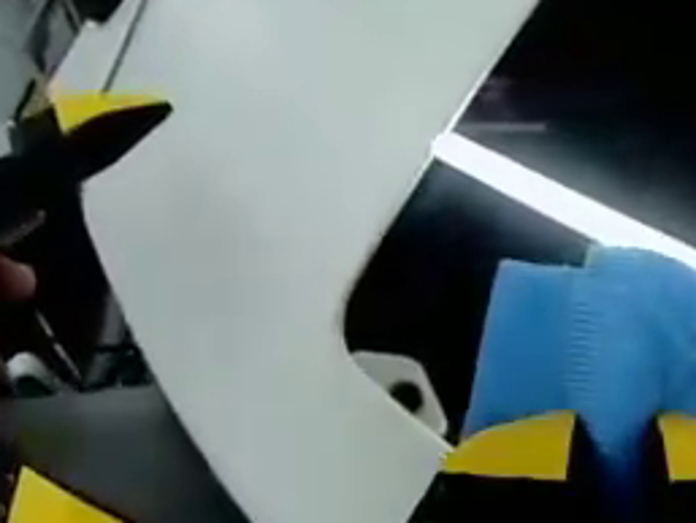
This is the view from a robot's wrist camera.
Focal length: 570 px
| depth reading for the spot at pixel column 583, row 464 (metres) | 0.093 |
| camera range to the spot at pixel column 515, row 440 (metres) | 0.096 |
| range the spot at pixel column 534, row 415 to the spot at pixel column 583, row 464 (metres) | 0.017 |
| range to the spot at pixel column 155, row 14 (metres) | 0.423 |
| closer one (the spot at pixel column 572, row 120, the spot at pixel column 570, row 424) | spot at pixel column 570, row 424 |
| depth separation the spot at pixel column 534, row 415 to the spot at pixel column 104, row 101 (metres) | 0.106 |
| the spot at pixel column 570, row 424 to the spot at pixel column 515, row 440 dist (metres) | 0.011 |
